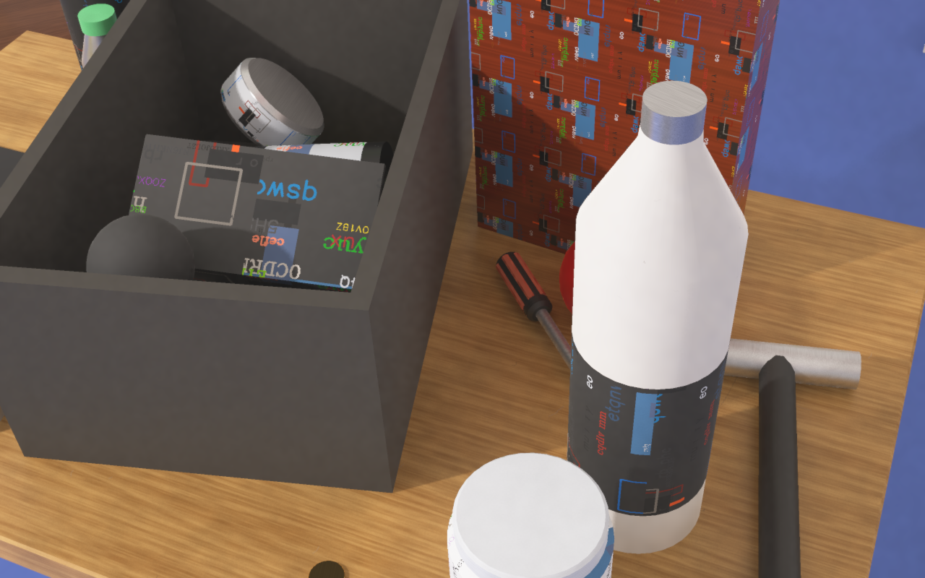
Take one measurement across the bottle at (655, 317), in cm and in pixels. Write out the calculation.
Actual span ≈ 8.4 cm
Opposite edges: (573, 303), (731, 330)
Span in pixels = sqrt((731 - 573)^2 + (330 - 303)^2) = 160 px
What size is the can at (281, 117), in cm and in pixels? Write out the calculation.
Actual span ≈ 8.1 cm
Opposite edges: (235, 71), (308, 144)
Span in pixels = sqrt((308 - 235)^2 + (144 - 71)^2) = 103 px
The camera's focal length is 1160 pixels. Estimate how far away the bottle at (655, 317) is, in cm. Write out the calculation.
Depth = focal length * actual span / span in pixels = 1160 * 8.4 / 160 = 60.9 cm
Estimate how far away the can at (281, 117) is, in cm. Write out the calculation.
Depth = focal length * actual span / span in pixels = 1160 * 8.1 / 103 = 91.2 cm
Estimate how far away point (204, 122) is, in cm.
104.7
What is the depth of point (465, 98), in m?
0.966
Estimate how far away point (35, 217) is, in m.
0.767
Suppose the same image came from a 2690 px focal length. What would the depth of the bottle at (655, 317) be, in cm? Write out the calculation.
Depth = focal length * actual span / span in pixels = 2690 * 8.4 / 160 = 141.2 cm
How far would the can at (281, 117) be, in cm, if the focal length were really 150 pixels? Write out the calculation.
Depth = focal length * actual span / span in pixels = 150 * 8.1 / 103 = 11.8 cm
